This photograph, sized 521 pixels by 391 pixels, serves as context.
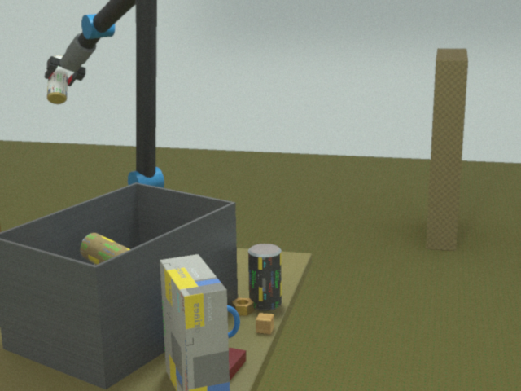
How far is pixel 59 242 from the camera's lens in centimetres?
152.2

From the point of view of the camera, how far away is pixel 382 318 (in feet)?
11.167

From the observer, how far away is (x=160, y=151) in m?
6.205

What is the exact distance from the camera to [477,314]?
343.4 cm

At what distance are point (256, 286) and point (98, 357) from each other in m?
0.382

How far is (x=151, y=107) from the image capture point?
1761 millimetres

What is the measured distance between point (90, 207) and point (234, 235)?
0.293 meters

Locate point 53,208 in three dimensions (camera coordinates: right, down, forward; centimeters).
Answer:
(-128.2, 7.8, 490.3)

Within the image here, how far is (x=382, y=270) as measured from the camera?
3.907 metres

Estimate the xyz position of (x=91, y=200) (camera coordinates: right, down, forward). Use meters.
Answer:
(-0.336, 0.011, 1.577)

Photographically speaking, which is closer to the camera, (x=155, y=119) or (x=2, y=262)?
(x=2, y=262)

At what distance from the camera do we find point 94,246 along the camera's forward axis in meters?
1.476

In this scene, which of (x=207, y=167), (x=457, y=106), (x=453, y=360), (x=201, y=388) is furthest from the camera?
(x=207, y=167)

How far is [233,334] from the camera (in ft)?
4.703

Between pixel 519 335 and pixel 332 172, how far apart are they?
8.190 feet

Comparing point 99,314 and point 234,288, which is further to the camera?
point 234,288

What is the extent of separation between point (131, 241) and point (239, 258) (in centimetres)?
28.0
